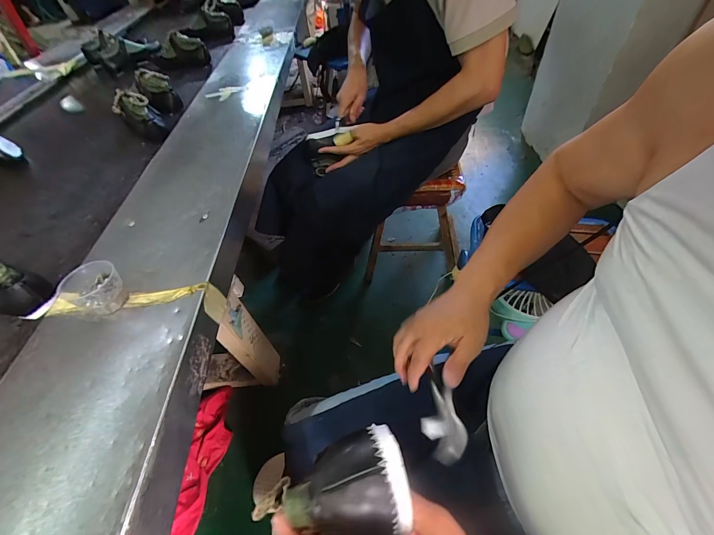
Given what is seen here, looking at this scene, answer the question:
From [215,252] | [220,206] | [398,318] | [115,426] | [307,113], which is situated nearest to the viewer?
[115,426]

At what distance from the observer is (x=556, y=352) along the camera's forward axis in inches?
12.13

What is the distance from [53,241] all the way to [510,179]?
1803 millimetres

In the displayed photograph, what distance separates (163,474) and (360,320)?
2.878ft

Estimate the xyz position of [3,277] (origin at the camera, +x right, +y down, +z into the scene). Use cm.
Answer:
(-50.3, 1.5, 44.7)

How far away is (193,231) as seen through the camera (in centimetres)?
52.0

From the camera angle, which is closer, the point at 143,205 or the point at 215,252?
the point at 215,252

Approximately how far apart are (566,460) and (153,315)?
18.76 inches

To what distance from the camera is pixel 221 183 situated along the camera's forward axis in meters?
0.589

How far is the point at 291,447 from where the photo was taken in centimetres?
49.7

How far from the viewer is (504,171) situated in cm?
170.2

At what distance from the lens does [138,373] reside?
0.364 meters

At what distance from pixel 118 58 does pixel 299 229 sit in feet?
3.261

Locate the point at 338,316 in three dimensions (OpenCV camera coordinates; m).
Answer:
(-0.070, 0.186, 1.201)

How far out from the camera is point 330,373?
107.4 centimetres

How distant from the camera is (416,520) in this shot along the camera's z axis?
0.229m

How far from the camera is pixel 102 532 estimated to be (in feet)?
0.901

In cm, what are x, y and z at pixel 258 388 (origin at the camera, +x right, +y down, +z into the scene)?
(-31.7, 39.2, 101.6)

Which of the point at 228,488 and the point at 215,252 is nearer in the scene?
the point at 215,252

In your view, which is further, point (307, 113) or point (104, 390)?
point (307, 113)

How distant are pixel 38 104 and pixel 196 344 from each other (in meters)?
1.522

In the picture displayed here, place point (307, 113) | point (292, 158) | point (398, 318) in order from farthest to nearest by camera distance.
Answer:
point (307, 113)
point (398, 318)
point (292, 158)

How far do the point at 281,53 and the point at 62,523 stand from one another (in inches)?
48.59
